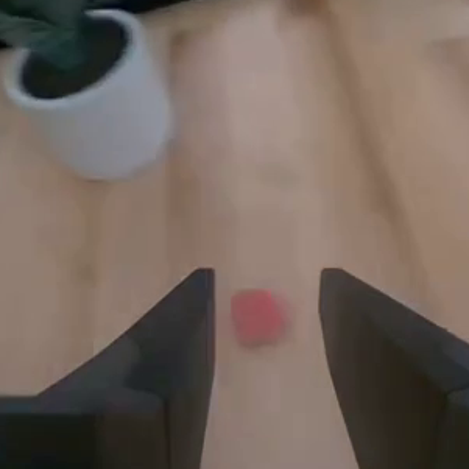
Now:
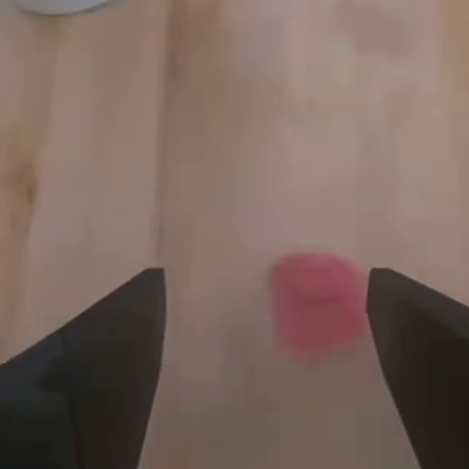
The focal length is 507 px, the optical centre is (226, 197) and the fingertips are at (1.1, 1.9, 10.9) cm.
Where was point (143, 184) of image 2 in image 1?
[159, 264]
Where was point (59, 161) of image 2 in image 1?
[109, 259]
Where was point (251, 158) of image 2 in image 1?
[220, 244]
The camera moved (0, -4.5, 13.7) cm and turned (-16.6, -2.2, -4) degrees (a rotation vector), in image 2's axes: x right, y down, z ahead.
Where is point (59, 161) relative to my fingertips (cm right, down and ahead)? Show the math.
Same point in image 1: (109, 259)
Lens distortion: small
Without the rotation = (109, 259) rotated by (16.6, 2.2, 4) degrees = (130, 103)
Parallax in x = 130 - 59 = 71 px
Pixels from centre = 130 - 226 = -96 px
Depth = (focal length * move right - pixels from centre * move ahead) / parallax = (507 * 0 - (-96) * 13.7) / 71 = (0 - (-1315.2)) / 71 = 1315.2 / 71 = 18.5 cm
Right of the camera = (x - centre x) * depth / focal length = (59 - 226) * 18.5 / 507 = -6.1 cm
Down from the camera = (y - centre y) * depth / focal length = (161 - 197) * 18.5 / 507 = -1.3 cm
From the fingertips = (right, down, depth) - fingertips = (-6.1, -1.3, 18.5) - (1.1, 1.9, 10.9) = (-7.2, -3.2, 7.6) cm
Between the fingers? no
